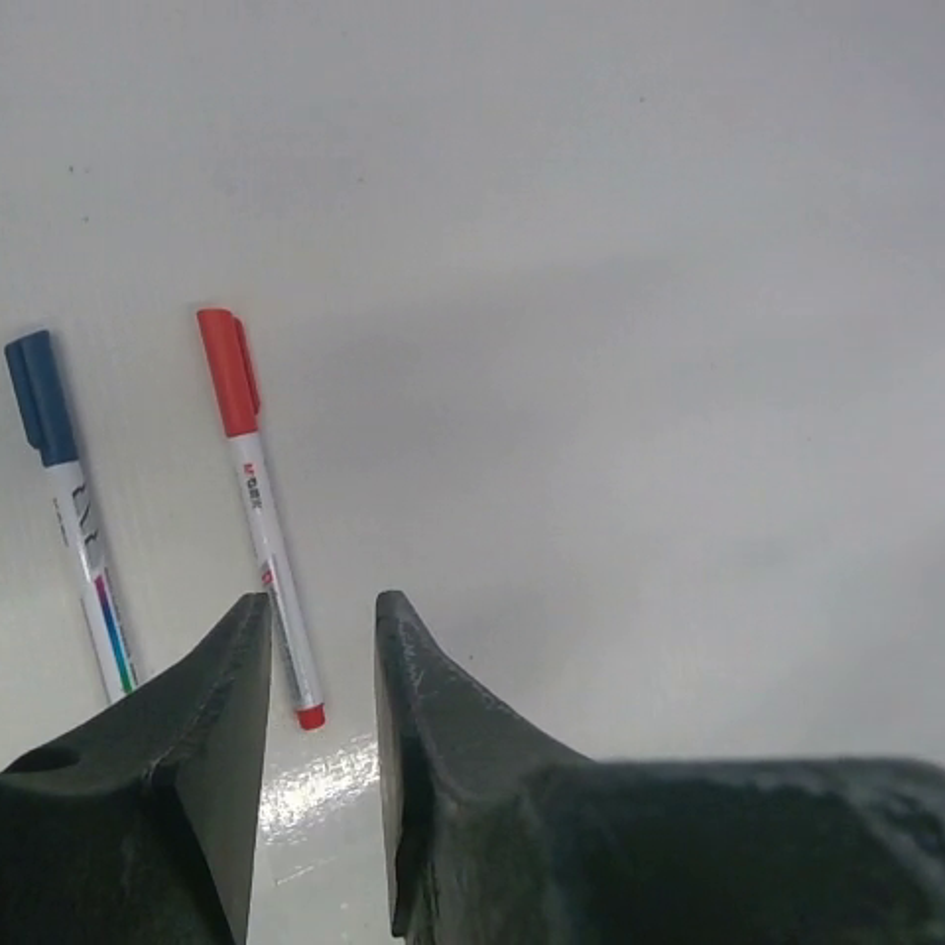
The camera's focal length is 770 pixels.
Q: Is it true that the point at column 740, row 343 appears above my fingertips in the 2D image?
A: Yes
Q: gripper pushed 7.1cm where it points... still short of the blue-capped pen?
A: Yes
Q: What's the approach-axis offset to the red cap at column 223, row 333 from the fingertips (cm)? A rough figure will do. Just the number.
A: 12
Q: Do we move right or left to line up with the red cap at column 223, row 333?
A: left
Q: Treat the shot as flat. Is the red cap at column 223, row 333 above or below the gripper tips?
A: Above
